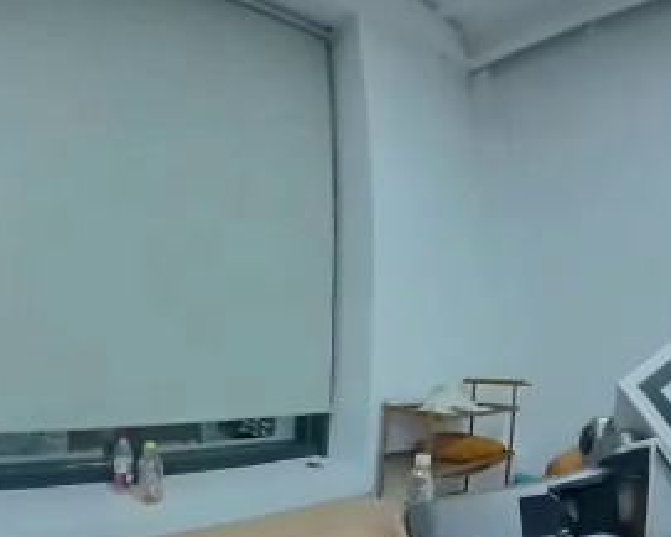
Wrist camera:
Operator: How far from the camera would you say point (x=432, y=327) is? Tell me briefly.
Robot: In this image, the depth of point (x=432, y=327) is roughly 1.862 metres.
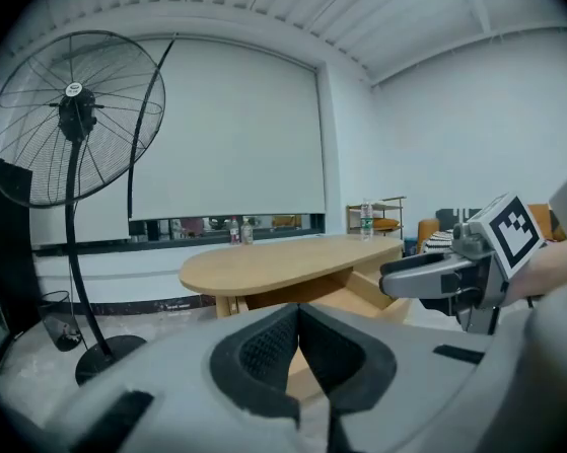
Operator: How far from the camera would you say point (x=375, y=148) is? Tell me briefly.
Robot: In this image, the depth of point (x=375, y=148) is roughly 1.727 metres.
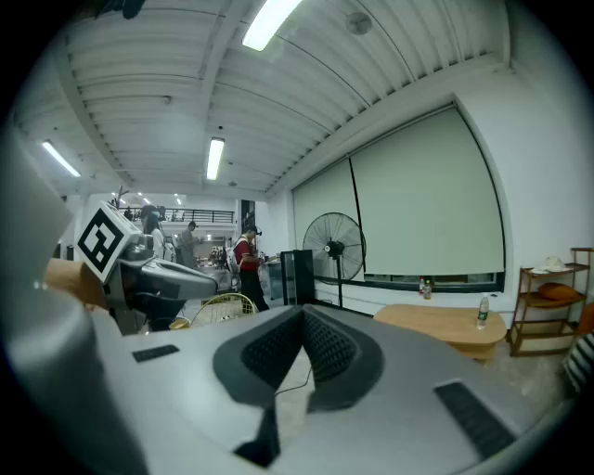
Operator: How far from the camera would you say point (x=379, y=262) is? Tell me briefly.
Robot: In this image, the depth of point (x=379, y=262) is roughly 1.773 metres.
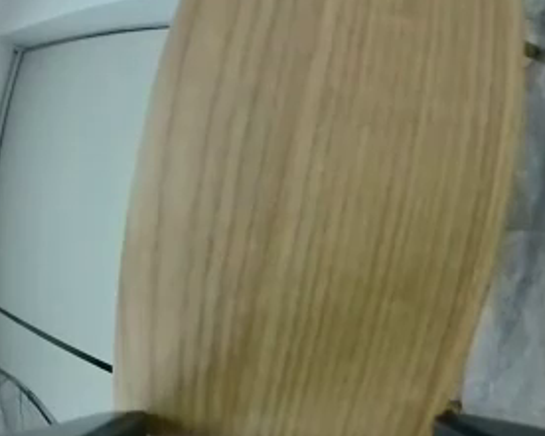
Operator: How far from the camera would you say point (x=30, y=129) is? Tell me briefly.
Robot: In this image, the depth of point (x=30, y=129) is roughly 1.526 metres.
